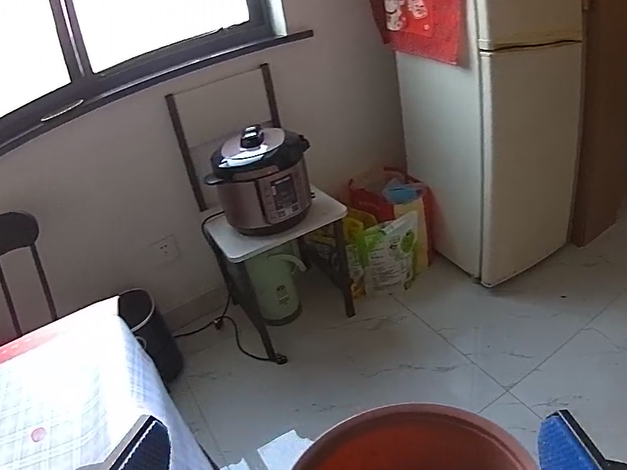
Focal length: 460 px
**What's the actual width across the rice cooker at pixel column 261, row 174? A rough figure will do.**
12 inches.

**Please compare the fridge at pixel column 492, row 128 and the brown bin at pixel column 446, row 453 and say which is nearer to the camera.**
The brown bin.

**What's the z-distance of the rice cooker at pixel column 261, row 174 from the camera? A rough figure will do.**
47 inches.

